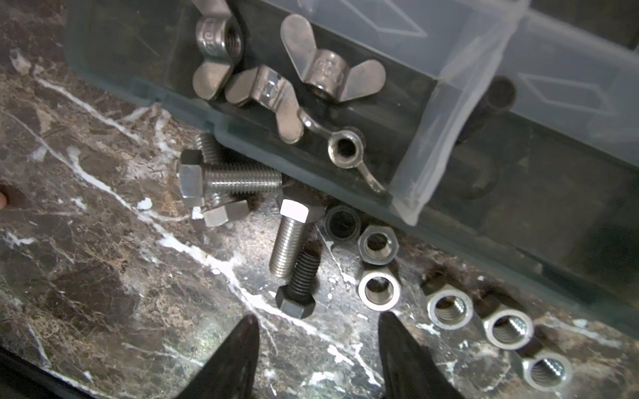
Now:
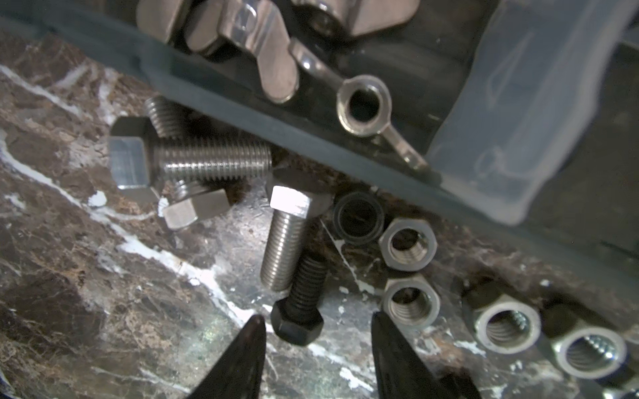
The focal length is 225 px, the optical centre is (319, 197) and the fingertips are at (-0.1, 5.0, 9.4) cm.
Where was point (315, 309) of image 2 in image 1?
[310, 294]
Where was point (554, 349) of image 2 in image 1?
[484, 326]
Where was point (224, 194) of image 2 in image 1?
[246, 203]
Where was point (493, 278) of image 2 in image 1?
[443, 273]
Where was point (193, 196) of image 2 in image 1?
[225, 204]
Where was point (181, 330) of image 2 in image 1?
[201, 311]
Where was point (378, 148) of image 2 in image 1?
[358, 175]
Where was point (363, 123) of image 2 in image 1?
[345, 160]
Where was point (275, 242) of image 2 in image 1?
[282, 239]
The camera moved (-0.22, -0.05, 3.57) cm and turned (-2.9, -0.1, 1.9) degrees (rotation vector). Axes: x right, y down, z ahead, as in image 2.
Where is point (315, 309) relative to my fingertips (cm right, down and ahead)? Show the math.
Match in image 1: (310, 294)
Lens distortion: small
With the camera's turn undone = (310, 294) rotated by (2.9, 0.1, -1.9) degrees = (314, 281)
Disparity in y = 281 - 309 = -28 px
Pixels from centre = 281 - 197 = 84 px
Depth = (focal length · move down - pixels from centre · move ahead) / disparity = (225 · (-0.05) - 84 · 3.57) / (-28) = (-11.25 - 299.88) / (-28) = -311.13 / (-28) = 11.1 cm
Right of the camera ≈ -0.2 cm
Down from the camera ≈ 5.2 cm
Offset = (right, down, depth) - fingertips = (-0.2, 5.2, 11.1) - (-0.1, 5.0, 9.4) = (-0.1, 0.2, 1.7) cm
Between the fingers? maybe
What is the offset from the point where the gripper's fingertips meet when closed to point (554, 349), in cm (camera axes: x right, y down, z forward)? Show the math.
Match in image 1: (484, 326)
Lens distortion: small
With the camera's turn undone = (484, 326) rotated by (2.9, 0.1, -1.9) degrees = (484, 306)
Disparity in x = 484 - 554 = -70 px
Pixels from centre = 484 - 319 = 165 px
Depth = (focal length · move right - pixels from centre · move ahead) / disparity = (225 · (-0.22) - 165 · 3.57) / (-70) = (-49.5 - 589.05) / (-70) = -638.55 / (-70) = 9.1 cm
Right of the camera ≈ 9.6 cm
Down from the camera ≈ 5.8 cm
Offset = (right, down, depth) - fingertips = (9.6, 5.8, 9.1) - (-0.1, 5.0, 9.4) = (9.7, 0.8, -0.3) cm
Between the fingers? no
